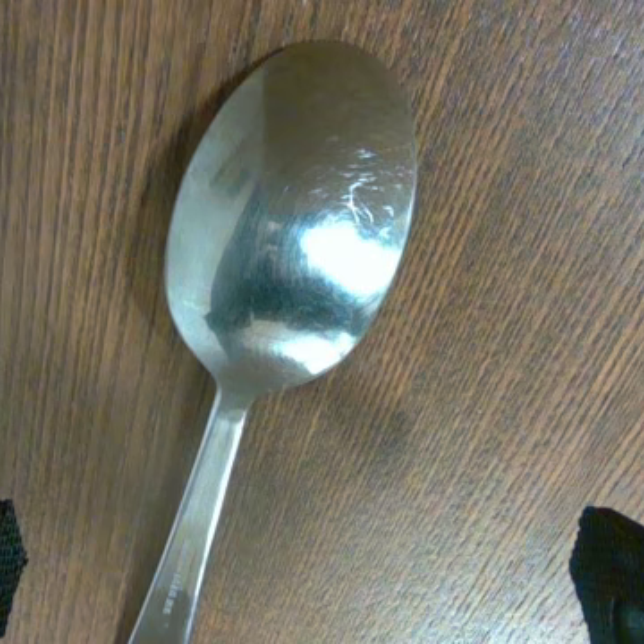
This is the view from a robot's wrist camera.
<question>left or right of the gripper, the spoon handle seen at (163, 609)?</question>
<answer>Left</answer>
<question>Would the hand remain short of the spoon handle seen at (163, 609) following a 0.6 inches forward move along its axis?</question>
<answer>Yes</answer>
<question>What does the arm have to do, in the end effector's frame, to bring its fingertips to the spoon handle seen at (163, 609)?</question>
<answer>Left: 1.4 inches, down: 2.7 inches, forward: 1.6 inches</answer>
